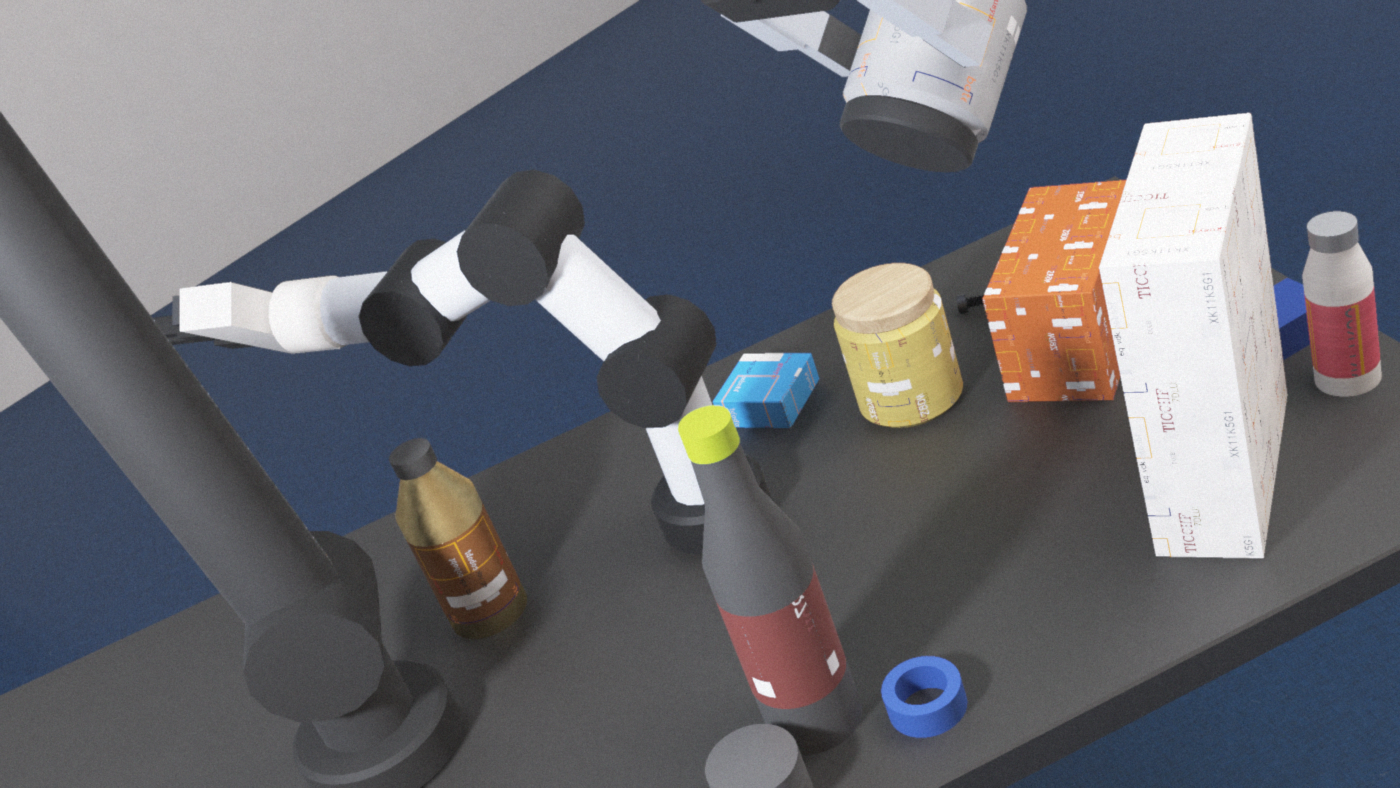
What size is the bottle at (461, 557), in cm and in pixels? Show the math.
Real size: about 15.6 cm
Edges: (404, 442), (498, 631)
Size in the image = sqrt((498 - 404)^2 + (631 - 442)^2) = 211 px
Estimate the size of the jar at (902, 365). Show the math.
Real size: about 12.2 cm
Edges: (873, 267), (920, 423)
Size in the image = sqrt((920 - 873)^2 + (423 - 267)^2) = 163 px
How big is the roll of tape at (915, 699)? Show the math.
Real size: about 4.7 cm
Edges: (887, 709), (962, 684)
Size in the image = sqrt((962 - 887)^2 + (709 - 684)^2) = 79 px
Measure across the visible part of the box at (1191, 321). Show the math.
Real size: about 27.1 cm
Edges: (1166, 122), (1222, 556)
Size in the image = sqrt((1222 - 1166)^2 + (556 - 122)^2) = 438 px
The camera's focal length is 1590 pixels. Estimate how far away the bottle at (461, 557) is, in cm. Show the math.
Distance from the camera = focal length * real size / size in the image = 1590 * 15.6 / 211 = 117.6 cm
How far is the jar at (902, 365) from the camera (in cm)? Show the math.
Distance from the camera = focal length * real size / size in the image = 1590 * 12.2 / 163 = 119.0 cm
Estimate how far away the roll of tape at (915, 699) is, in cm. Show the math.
Distance from the camera = focal length * real size / size in the image = 1590 * 4.7 / 79 = 94.6 cm
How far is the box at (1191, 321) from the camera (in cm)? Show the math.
Distance from the camera = focal length * real size / size in the image = 1590 * 27.1 / 438 = 98.4 cm
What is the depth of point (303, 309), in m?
1.153
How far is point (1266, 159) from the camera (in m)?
2.553
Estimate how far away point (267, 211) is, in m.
3.552
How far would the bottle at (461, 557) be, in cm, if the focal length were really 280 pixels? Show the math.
Distance from the camera = focal length * real size / size in the image = 280 * 15.6 / 211 = 20.7 cm
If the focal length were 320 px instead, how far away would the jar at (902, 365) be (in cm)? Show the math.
Distance from the camera = focal length * real size / size in the image = 320 * 12.2 / 163 = 24.0 cm
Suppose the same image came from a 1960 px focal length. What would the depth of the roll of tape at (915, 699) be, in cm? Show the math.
Distance from the camera = focal length * real size / size in the image = 1960 * 4.7 / 79 = 116.6 cm
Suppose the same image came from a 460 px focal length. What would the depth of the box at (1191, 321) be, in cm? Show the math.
Distance from the camera = focal length * real size / size in the image = 460 * 27.1 / 438 = 28.5 cm
